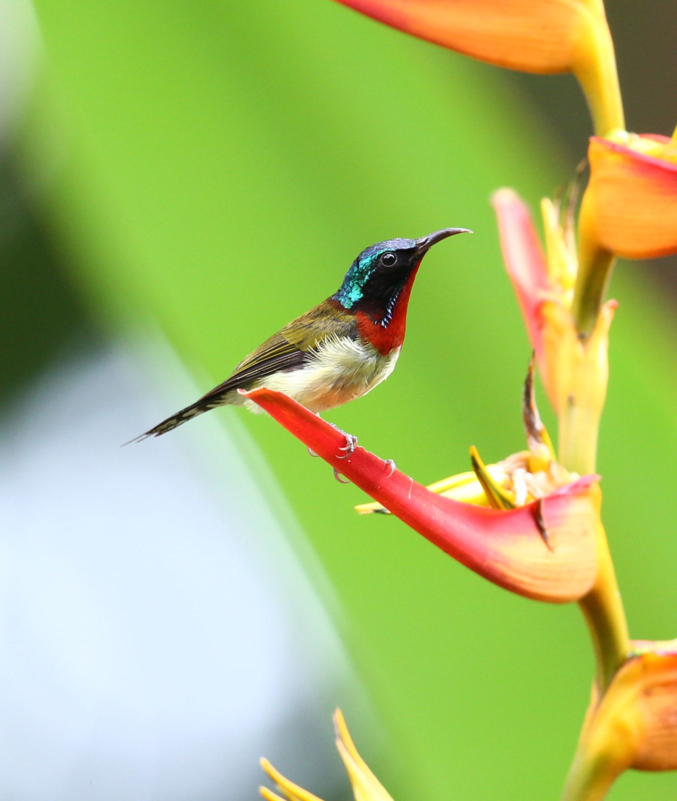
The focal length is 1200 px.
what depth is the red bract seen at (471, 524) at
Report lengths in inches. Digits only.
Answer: 10.8
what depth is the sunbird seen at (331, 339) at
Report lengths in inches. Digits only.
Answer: 13.5
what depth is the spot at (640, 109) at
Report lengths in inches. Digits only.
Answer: 17.4
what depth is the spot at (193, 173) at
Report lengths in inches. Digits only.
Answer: 16.2
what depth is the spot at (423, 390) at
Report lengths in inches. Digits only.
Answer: 16.5
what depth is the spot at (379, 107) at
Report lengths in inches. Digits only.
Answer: 17.6
